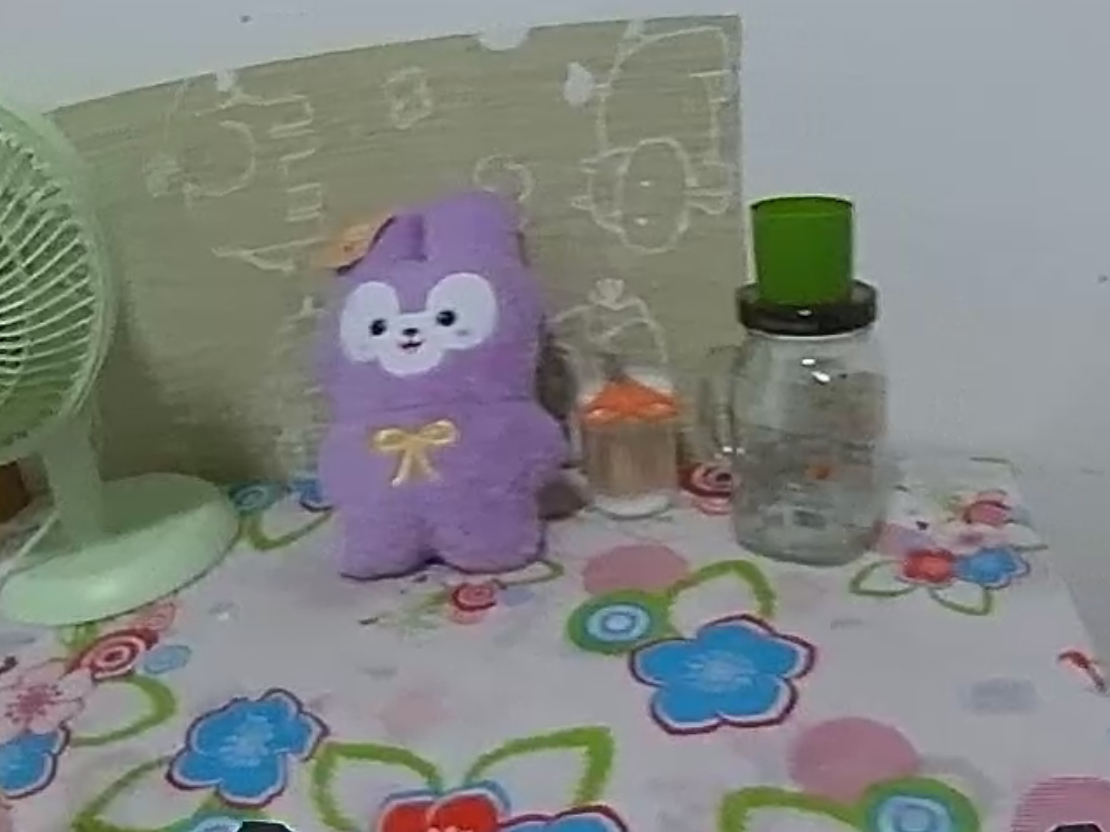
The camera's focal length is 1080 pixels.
> the purple plush, width
Reply in plain English.
Measured across, the purple plush comes to 11.9 centimeters.
